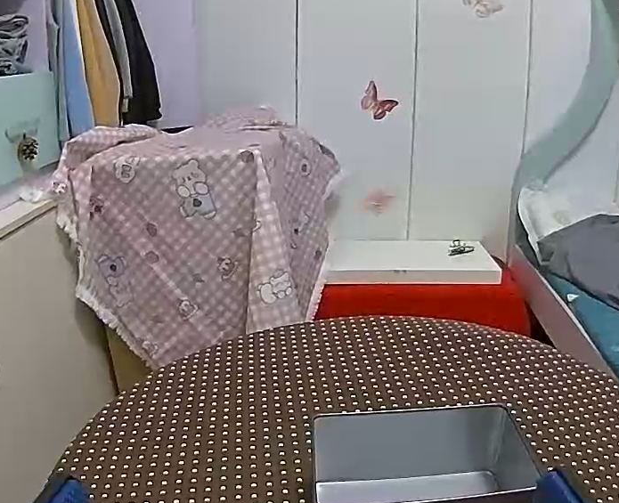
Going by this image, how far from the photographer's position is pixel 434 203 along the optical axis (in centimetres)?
188.4

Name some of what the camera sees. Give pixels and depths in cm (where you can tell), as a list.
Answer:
- cloth-covered stand (196, 226): 119.4 cm
- red stool (419, 306)
- open grey metal box (419, 489)

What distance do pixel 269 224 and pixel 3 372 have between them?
2.023 ft

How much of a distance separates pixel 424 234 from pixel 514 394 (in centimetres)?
145.6

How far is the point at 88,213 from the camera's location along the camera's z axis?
1.176 metres

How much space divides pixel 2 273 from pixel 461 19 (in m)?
1.540

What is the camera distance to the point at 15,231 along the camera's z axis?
97.0 centimetres

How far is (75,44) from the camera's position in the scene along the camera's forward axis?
124.3 centimetres

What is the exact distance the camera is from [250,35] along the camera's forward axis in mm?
1732

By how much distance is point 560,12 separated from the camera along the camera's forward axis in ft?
5.334

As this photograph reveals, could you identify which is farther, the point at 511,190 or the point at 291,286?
the point at 511,190

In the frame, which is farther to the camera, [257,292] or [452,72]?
[452,72]

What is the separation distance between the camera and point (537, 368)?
1.754 ft

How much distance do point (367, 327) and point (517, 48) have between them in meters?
1.459

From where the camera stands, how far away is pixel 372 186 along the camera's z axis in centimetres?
187.9

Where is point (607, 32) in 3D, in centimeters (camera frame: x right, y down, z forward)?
(101.8, -79.3, 160.4)

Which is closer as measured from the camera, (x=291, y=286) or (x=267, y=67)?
(x=291, y=286)

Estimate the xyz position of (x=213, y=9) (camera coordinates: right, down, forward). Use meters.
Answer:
(-0.317, -0.818, 1.703)
